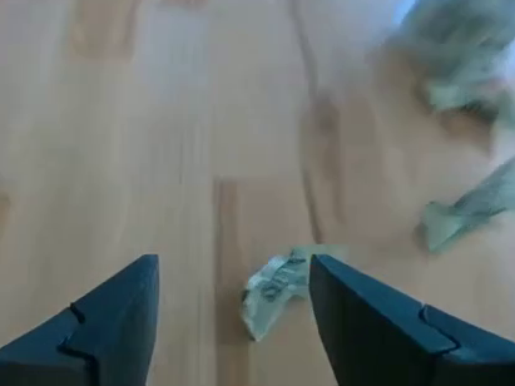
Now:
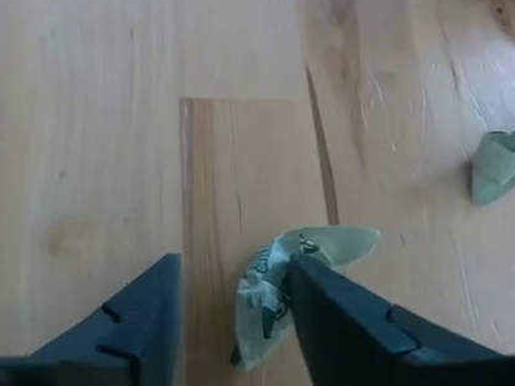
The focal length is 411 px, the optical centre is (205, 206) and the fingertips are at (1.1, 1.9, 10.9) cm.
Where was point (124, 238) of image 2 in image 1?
[175, 273]
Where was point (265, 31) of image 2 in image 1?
[272, 136]
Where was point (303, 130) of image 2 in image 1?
[299, 202]
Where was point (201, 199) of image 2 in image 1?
[227, 247]
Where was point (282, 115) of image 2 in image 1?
[283, 190]
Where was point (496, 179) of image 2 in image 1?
[440, 236]
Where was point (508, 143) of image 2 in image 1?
[441, 209]
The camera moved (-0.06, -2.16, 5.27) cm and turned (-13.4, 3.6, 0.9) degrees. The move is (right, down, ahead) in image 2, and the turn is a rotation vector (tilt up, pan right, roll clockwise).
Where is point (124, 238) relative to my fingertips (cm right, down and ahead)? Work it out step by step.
Match in image 1: (175, 273)
Lens distortion: small
With the camera's turn undone = (175, 273) rotated by (13.4, -3.6, -0.9) degrees = (150, 177)
Parallax in y = 177 − 238 = -61 px
Pixels from centre = 177 − 206 = -29 px
Depth = (focal length × move down − pixels from centre × move ahead) / parallax = (411 × (-2.16) − (-29) × 5.27) / (-61) = (-887.76 − (-152.83)) / (-61) = -734.93 / (-61) = 12.0 cm
Right of the camera = (x − centre x) × depth / focal length = (124 − 205) × 12.0 / 411 = -2.4 cm
Down from the camera = (y − centre y) × depth / focal length = (238 − 206) × 12.0 / 411 = 0.9 cm
From the fingertips = (right, down, depth) − fingertips = (-2.4, 0.9, 12.0) − (1.1, 1.9, 10.9) = (-3.5, -1.0, 1.1) cm
Would closing now pinch that exact spot? maybe
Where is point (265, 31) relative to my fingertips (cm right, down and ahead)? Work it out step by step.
Match in image 1: (272, 136)
Lens distortion: small
With the camera's turn undone = (272, 136) rotated by (13.4, -3.6, -0.9) degrees = (247, 31)
Parallax in x = 247 − 265 = -18 px
Pixels from centre = 247 − 205 = 42 px
Depth = (focal length × move right − pixels from centre × move ahead) / parallax = (411 × (-0.06) − 42 × 5.27) / (-18) = (-24.66 − 221.34) / (-18) = -246 / (-18) = 13.7 cm
Right of the camera = (x − centre x) × depth / focal length = (265 − 205) × 13.7 / 411 = 2.0 cm
Down from the camera = (y − centre y) × depth / focal length = (31 − 206) × 13.7 / 411 = -5.8 cm
From the fingertips = (right, down, depth) − fingertips = (2.0, -5.8, 13.7) − (1.1, 1.9, 10.9) = (0.9, -7.7, 2.8) cm
Would closing now pinch that exact spot? no
